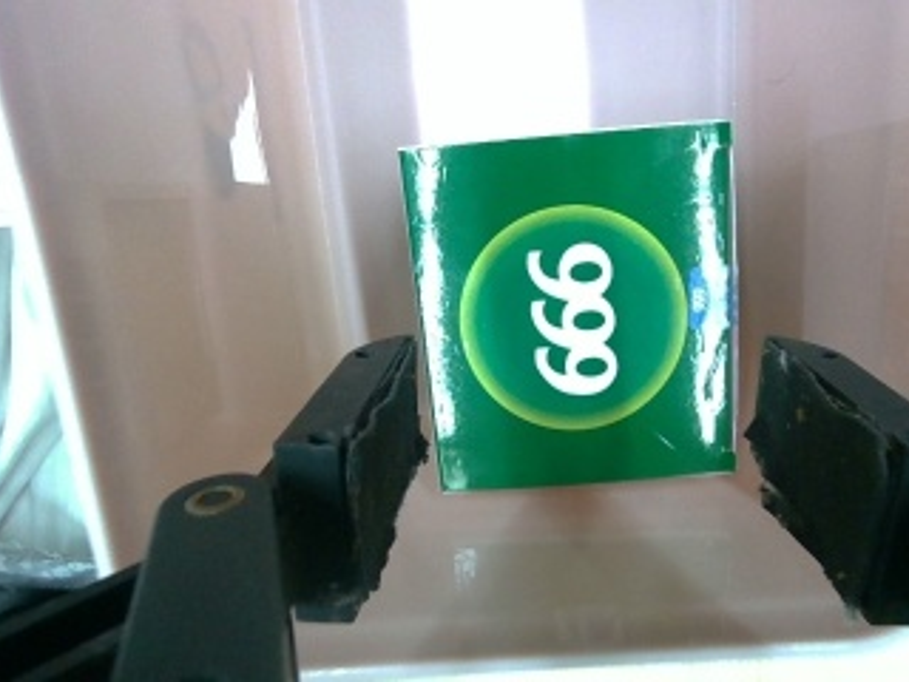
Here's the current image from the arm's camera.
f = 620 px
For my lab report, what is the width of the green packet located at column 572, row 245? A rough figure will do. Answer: 74 mm
